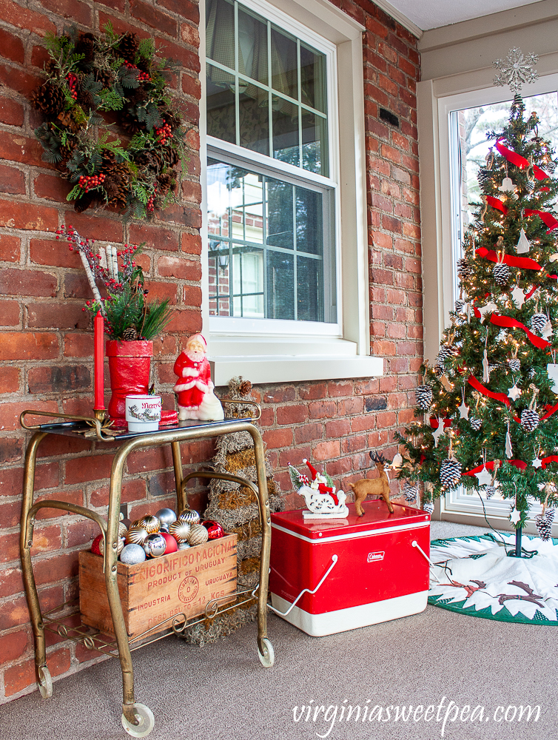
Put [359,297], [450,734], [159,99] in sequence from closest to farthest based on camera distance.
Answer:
[450,734] < [159,99] < [359,297]

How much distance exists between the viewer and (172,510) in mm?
1938

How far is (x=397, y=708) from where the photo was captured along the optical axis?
5.00 feet

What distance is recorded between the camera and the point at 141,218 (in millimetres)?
1850

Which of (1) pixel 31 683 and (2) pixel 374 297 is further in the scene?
(2) pixel 374 297

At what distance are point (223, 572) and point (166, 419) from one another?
1.69 ft

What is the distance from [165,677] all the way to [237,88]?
7.00 ft

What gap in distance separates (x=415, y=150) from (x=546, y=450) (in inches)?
72.6

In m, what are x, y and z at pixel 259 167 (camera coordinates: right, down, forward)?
(-0.08, -0.85, 2.54)

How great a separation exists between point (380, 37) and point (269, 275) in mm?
1499

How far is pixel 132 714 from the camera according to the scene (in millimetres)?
1388

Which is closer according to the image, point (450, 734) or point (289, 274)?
point (450, 734)

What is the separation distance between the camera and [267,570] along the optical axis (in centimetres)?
175

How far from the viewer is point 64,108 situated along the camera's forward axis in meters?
1.56

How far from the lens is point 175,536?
5.50ft

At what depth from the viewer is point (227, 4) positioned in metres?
2.41

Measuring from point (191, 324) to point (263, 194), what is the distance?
0.82 m

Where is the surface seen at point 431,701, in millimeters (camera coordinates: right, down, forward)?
(388, 847, 1552)

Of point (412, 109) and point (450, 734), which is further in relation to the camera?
point (412, 109)

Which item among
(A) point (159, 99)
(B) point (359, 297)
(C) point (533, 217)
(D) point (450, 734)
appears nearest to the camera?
(D) point (450, 734)

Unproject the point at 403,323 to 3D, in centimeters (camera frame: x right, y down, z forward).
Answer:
(66, -25, 324)

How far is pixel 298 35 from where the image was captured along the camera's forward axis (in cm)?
275

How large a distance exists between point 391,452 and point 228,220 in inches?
57.5
